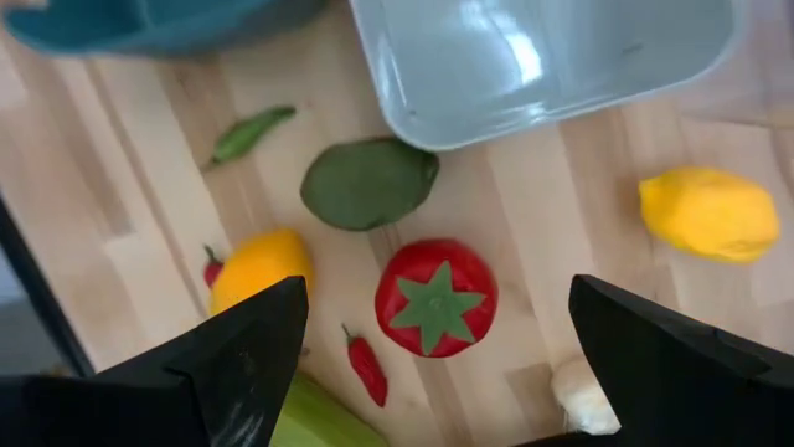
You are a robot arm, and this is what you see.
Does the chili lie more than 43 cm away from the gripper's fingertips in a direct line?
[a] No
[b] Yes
[a]
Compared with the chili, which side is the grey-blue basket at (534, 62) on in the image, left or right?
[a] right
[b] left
[a]
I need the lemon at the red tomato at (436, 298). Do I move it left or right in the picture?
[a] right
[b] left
[b]
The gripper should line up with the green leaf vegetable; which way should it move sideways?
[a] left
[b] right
[a]
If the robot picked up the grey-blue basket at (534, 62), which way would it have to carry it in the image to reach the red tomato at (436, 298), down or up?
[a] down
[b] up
[a]
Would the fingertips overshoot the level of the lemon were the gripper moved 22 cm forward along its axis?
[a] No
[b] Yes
[b]
